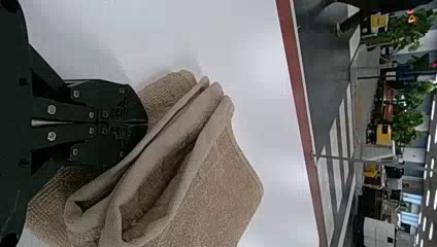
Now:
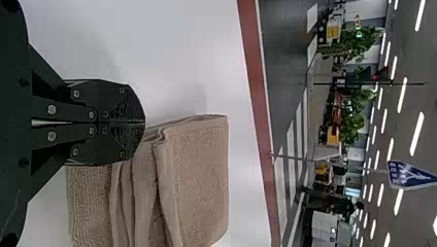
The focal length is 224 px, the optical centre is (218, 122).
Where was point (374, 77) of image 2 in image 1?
[433, 66]
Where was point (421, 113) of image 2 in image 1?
out of view
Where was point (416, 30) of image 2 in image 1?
out of view
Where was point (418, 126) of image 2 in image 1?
out of view
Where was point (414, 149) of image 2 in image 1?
out of view
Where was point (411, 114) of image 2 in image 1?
out of view
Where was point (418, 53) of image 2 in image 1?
out of view
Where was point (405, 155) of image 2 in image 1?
out of view
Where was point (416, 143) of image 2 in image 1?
out of view
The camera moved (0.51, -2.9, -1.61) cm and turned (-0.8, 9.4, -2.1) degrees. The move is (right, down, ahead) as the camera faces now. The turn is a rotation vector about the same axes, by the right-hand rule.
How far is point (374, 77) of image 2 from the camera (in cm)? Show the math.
In image 1: (433, 66)
Lens distortion: small
With the camera's turn undone = (433, 66) rotated by (0.8, -9.4, 2.1) degrees = (374, 76)
Parallax in y = 76 - 77 = -1 px, too small to triangulate
Depth by eye: about 567.0 cm
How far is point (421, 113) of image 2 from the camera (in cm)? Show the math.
In image 1: out of view, so can't triangulate
Depth by eye: about 545.0 cm
